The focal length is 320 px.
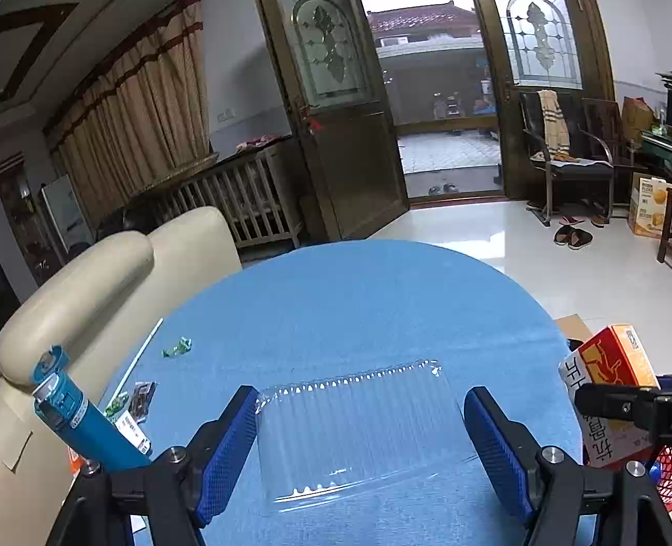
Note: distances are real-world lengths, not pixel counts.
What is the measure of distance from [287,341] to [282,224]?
71.22 inches

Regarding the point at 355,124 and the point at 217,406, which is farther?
the point at 355,124

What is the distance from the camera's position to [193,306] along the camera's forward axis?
0.745m

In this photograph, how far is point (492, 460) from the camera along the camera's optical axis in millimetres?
75

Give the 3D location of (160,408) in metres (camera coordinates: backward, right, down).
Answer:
(-0.453, -0.308, 0.222)

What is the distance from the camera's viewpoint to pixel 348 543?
22.0 cm

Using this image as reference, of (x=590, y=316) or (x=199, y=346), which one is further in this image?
(x=590, y=316)

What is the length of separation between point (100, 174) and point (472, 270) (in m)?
4.169

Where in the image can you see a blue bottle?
[80, 417]

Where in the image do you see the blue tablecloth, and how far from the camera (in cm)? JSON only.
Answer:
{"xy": [360, 298], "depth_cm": 58.3}

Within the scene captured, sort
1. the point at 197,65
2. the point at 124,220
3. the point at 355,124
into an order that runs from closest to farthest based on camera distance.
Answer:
the point at 355,124 → the point at 197,65 → the point at 124,220

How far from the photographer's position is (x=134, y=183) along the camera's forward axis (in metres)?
2.979

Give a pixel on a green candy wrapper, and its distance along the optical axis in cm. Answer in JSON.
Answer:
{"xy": [177, 349], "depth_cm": 58.3}

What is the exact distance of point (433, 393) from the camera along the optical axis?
0.385 feet

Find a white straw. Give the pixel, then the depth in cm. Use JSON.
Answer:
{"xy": [139, 355], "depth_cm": 61.3}

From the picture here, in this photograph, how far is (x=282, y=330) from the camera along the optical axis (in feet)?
1.833

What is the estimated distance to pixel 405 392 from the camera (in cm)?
11.9

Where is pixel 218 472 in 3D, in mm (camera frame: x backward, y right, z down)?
(-69, -33, 52)

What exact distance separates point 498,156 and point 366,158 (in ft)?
4.348

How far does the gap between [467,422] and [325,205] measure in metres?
1.983

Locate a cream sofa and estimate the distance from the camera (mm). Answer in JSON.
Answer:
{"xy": [102, 282], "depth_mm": 582}

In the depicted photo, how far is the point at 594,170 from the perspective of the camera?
4.939 feet

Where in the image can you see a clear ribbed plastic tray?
(355, 433)
